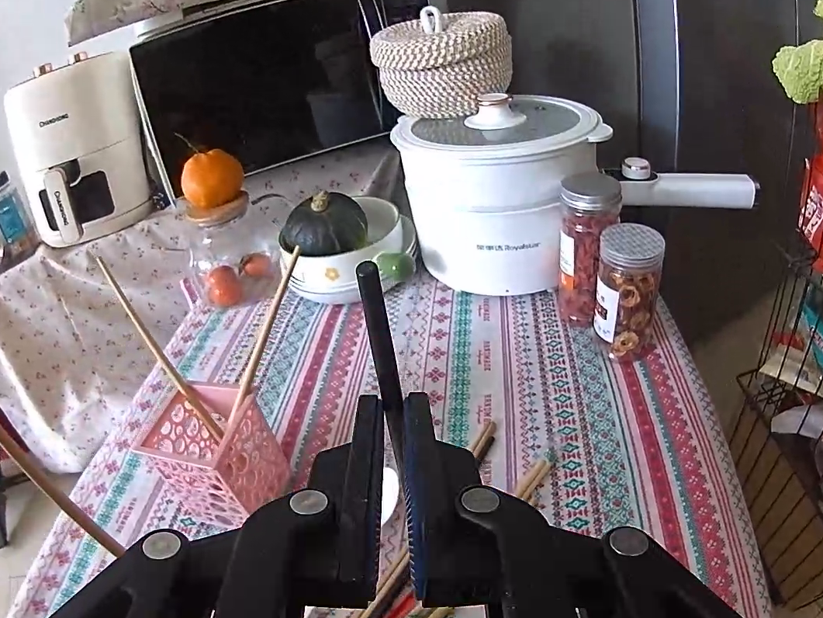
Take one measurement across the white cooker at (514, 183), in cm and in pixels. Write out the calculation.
Real size ≈ 21.6 cm
Edges: (491, 94), (542, 290)
Size in pixels = √((542 − 491)² + (290 − 94)²) = 203 px
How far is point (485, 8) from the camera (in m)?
0.784
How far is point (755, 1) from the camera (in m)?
0.468
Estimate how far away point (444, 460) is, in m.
0.092
